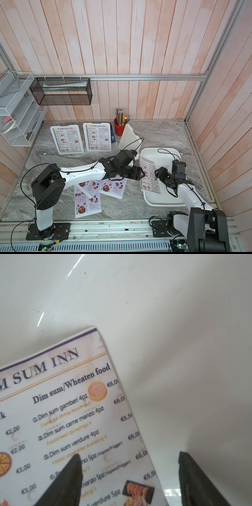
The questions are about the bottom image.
Question: Tell me the along-axis distance from the gripper's tips to the menu located at (23, 426).
A: 2.4 in
B: 5.1 in
C: 10.7 in
D: 1.2 in
Answer: D

Question: What's the sideways correction so the jaws line up with the menu located at (23, 426)?
A: 3.1 in right
B: 3.1 in left
Answer: B

